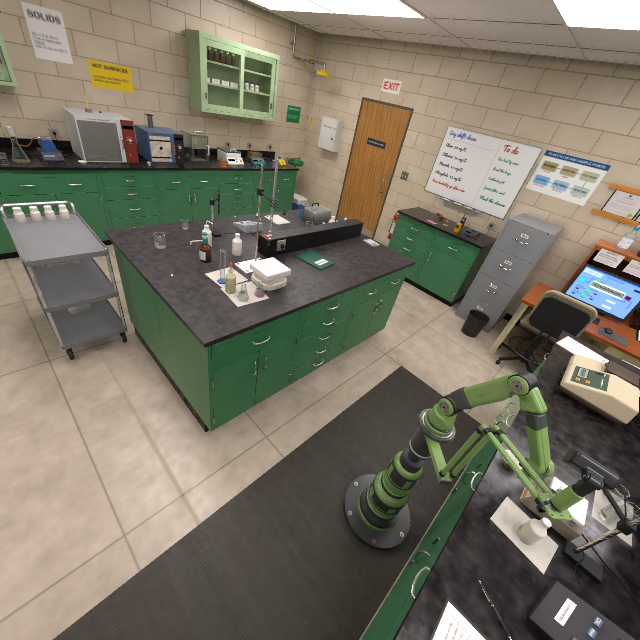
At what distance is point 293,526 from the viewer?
1763 mm

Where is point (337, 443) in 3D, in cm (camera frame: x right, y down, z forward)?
(12.9, 91.0, 223.8)

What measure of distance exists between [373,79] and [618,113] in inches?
119.18

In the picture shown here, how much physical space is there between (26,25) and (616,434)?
5.606m

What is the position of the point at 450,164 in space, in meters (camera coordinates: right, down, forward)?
(1.763, -2.101, 4.106)

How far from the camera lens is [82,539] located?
1543 millimetres

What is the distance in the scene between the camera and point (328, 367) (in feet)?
9.345

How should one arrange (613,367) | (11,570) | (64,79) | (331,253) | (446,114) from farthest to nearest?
(446,114), (64,79), (331,253), (613,367), (11,570)

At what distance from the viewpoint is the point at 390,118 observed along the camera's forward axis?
4.478 m

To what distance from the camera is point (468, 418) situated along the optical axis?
2.674m

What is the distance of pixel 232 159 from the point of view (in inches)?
173.48

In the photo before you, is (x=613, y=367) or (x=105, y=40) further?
(x=105, y=40)

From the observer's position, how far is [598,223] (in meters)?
3.290

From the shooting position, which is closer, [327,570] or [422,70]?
[327,570]

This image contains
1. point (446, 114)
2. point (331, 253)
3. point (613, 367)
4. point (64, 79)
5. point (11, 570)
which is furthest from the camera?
point (446, 114)

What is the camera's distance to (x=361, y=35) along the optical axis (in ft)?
14.156

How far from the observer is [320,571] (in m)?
1.622

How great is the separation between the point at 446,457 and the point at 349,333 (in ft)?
4.065

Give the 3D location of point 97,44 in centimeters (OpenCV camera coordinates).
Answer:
(-238.1, -294.8, 325.2)

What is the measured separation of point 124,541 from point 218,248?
186.2 centimetres

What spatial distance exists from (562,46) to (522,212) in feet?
5.060

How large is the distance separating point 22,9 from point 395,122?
4.189 meters

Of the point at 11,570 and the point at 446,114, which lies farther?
the point at 446,114
